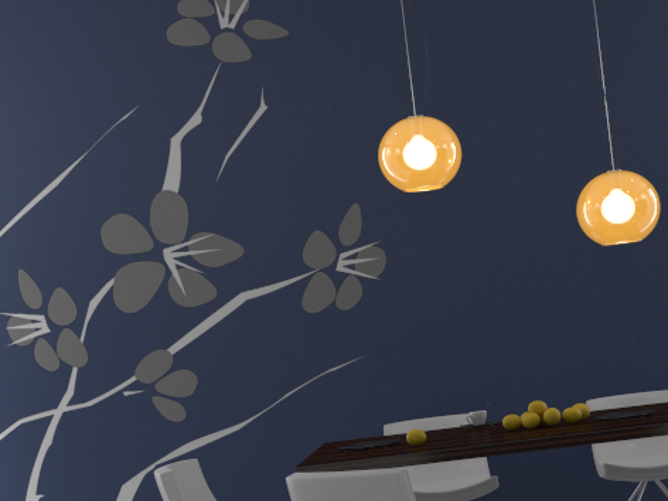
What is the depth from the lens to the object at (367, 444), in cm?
535.9
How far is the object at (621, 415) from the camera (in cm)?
533.2
